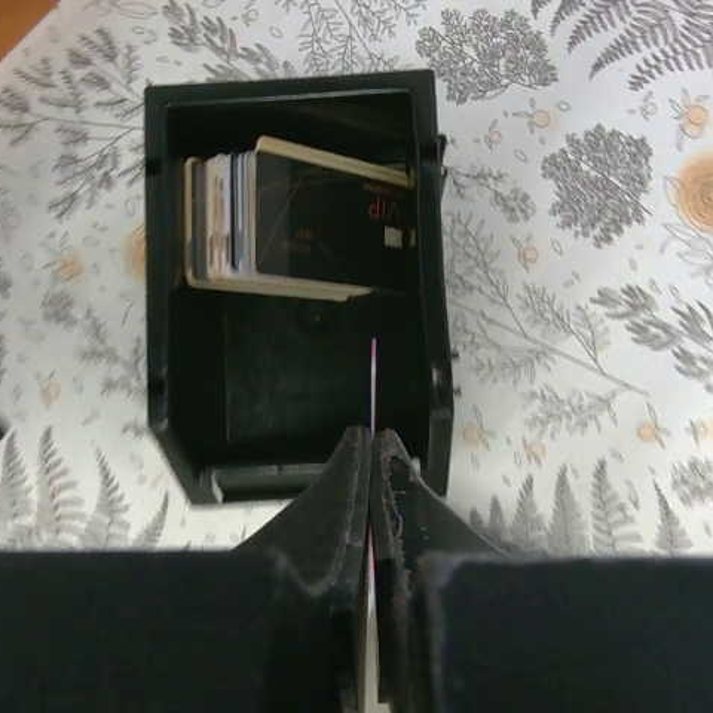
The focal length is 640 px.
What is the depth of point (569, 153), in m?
0.334
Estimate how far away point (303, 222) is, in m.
0.280
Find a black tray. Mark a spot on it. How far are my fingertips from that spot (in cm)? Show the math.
Where the fingertips would meet: pixel (372, 443), depth ~ 14.9 cm
Black tray: pixel (257, 360), depth ~ 33.3 cm
Forward = object depth - fingertip depth = 33.3 - 14.9 = 18.4 cm
Right of the fingertips ~ -6.0 cm
Down from the fingertips ~ -2.0 cm
Total distance = sqrt(forward**2 + right**2 + down**2) = sqrt(18.4**2 + (-6.0)**2 + (-2.0)**2) = 19.5 cm
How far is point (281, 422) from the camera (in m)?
0.330
